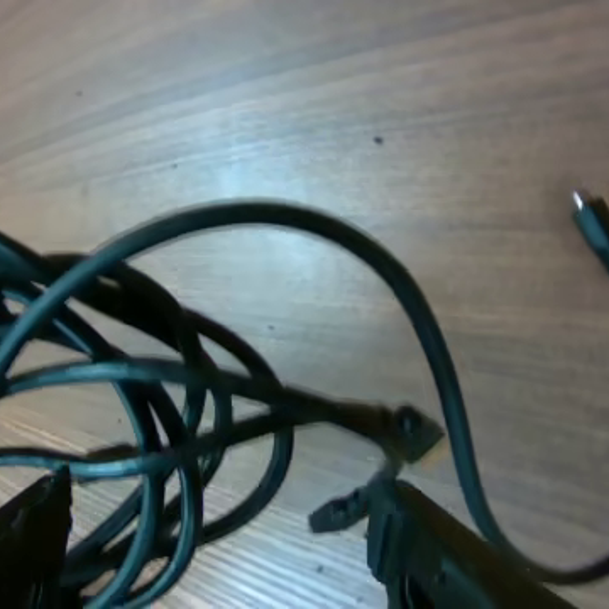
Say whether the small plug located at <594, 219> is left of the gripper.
No.
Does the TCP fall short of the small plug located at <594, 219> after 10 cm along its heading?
Yes.
